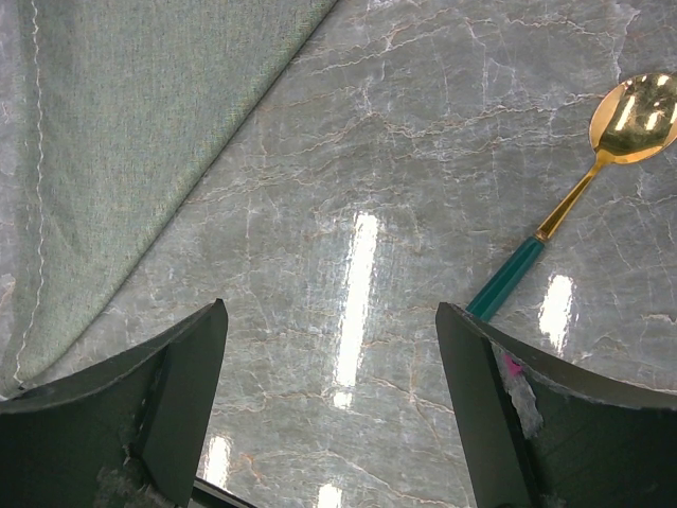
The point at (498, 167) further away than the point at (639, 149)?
yes
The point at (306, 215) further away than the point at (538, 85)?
yes
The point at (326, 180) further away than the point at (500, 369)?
yes
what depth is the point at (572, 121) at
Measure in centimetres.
roughly 23.9 cm
